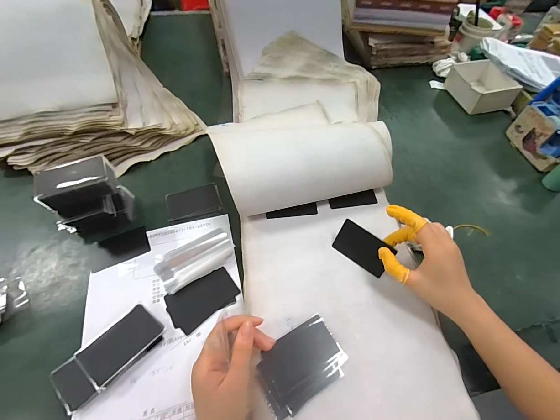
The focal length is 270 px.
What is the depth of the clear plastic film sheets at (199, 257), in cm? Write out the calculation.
Edge pixels: (160, 279), (231, 239)
Actual size ≈ 12.9 cm
Apparent size = √((231 - 160)² + (279 - 239)²) = 81 px
Depth = focal length × actual size / apparent size = 270 × 12.9 / 81 = 43.0 cm
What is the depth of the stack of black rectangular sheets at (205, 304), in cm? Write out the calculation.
Edge pixels: (171, 321), (232, 279)
Actual size ≈ 10.9 cm
Apparent size = √((232 - 171)² + (321 - 279)²) = 74 px
Depth = focal length × actual size / apparent size = 270 × 10.9 / 74 = 39.8 cm
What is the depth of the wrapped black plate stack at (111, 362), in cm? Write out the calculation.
Edge pixels: (57, 397), (155, 317)
Actual size ≈ 16.0 cm
Apparent size = √((155 - 57)² + (397 - 317)²) = 127 px
Depth = focal length × actual size / apparent size = 270 × 16.0 / 127 = 34.0 cm
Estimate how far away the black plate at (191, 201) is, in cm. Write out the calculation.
Edge pixels: (167, 211), (220, 198)
Actual size ≈ 9.9 cm
Apparent size = √((220 - 167)² + (211 - 198)²) = 55 px
Depth = focal length × actual size / apparent size = 270 × 9.9 / 55 = 48.6 cm
